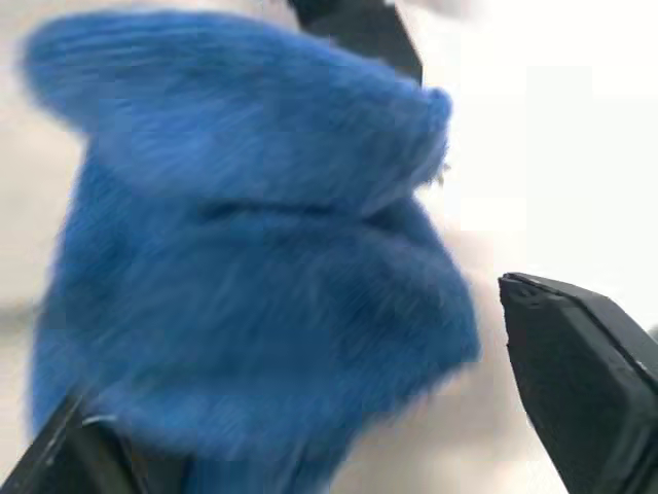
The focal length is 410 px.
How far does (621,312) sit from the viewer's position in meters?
0.068

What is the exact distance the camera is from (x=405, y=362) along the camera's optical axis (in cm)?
8.1

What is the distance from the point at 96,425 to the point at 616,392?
0.082 metres

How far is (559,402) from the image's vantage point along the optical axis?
0.073 m

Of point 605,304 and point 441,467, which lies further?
point 441,467

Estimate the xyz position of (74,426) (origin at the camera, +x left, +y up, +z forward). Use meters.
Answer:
(0.039, -0.028, 0.063)

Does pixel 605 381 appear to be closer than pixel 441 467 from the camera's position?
Yes

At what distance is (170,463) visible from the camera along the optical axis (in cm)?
6.9

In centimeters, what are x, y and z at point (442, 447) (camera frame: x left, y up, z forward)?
(-2.8, -4.8, 9.5)

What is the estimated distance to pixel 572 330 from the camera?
70 millimetres

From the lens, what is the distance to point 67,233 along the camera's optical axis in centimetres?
9.0

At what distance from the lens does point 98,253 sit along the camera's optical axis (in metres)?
0.084

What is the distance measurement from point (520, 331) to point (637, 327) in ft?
0.081

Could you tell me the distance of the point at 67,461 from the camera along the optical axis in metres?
0.060

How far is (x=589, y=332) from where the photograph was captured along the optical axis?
67mm

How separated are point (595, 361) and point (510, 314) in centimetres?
2.6

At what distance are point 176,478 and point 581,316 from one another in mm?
76

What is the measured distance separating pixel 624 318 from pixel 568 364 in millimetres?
12

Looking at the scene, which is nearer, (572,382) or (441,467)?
(572,382)

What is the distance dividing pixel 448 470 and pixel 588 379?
0.044 metres

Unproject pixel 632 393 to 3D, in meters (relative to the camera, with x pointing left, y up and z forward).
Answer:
(-0.045, -0.021, 0.058)
